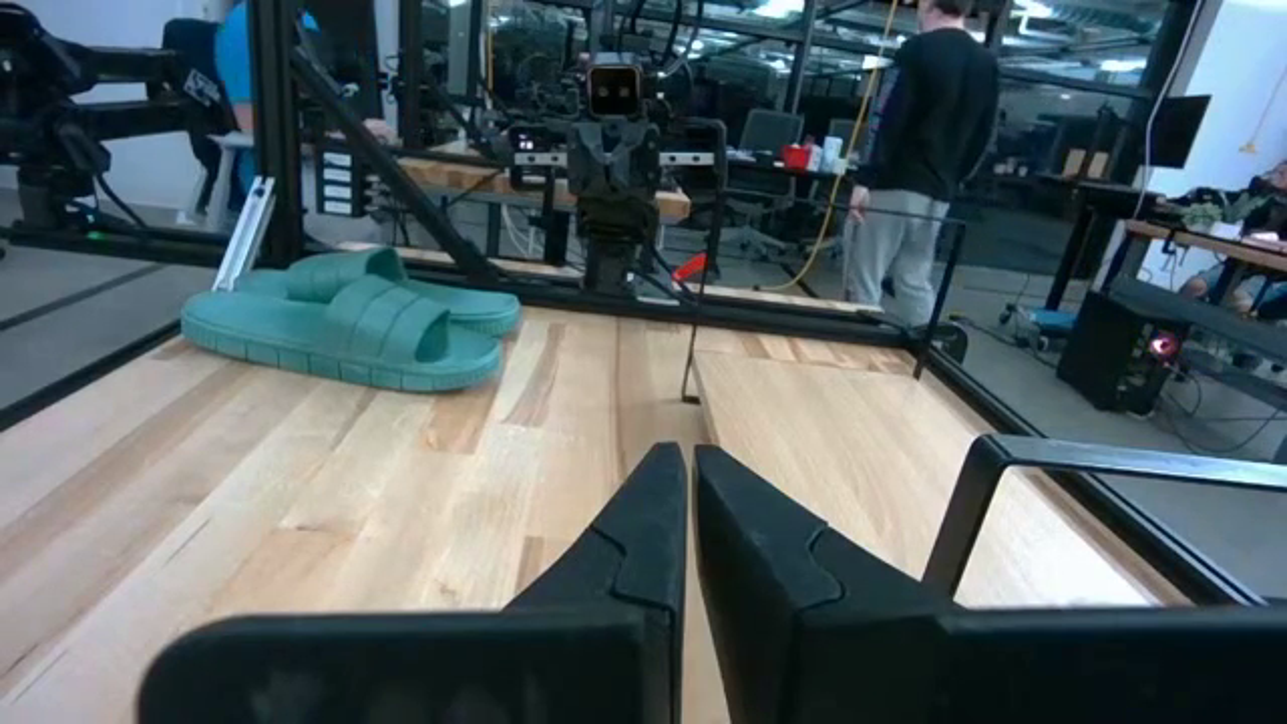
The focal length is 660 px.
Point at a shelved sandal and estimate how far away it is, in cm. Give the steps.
Pixel: (377, 338)
Endpoints: (190, 300), (499, 351)
Span in the image = √((499 - 190)² + (351 - 300)²) = 313 px
Real span ≈ 25.6 cm
Distance from the camera = focal length · real span / span in the image = 660 · 25.6 / 313 = 54.0 cm
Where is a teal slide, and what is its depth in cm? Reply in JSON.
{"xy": [310, 282], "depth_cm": 59.6}
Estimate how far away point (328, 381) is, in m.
0.510
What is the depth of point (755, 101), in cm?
426.4
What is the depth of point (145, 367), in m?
0.489
